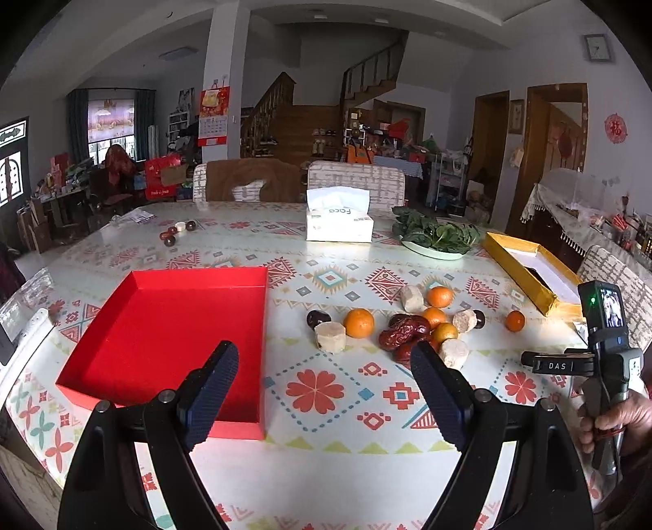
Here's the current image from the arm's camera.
How much greater is the camera distance to the spot at (355, 406) than to the spot at (252, 435) (cm)?
Answer: 4.4cm
The spot at (481, 253) is how far from the camera (cm)?
Answer: 54.9cm
So how far away from us is the spot at (260, 294) in this picture (cm)?
Answer: 34.8cm
